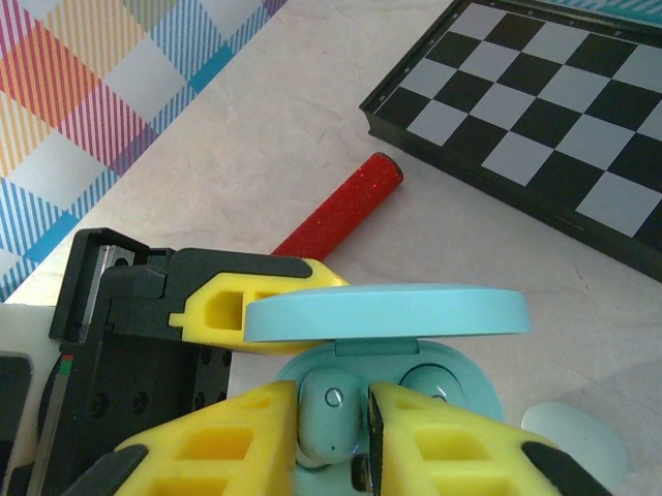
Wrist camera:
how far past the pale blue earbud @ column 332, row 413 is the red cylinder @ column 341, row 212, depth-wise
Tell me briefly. 0.285 m.
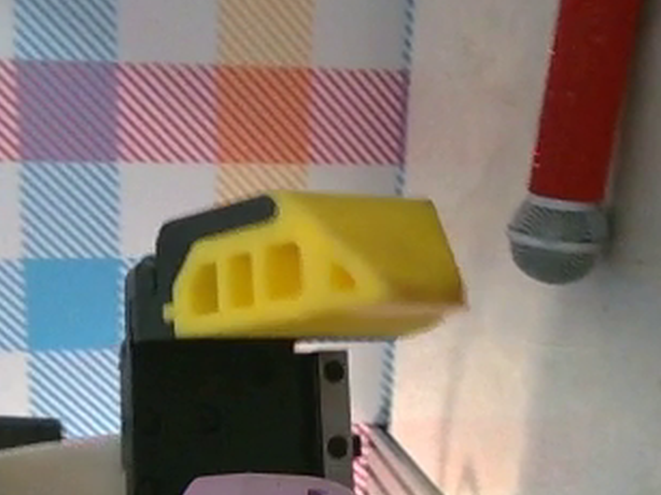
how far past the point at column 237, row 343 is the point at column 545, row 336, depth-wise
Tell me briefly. 0.314 m.
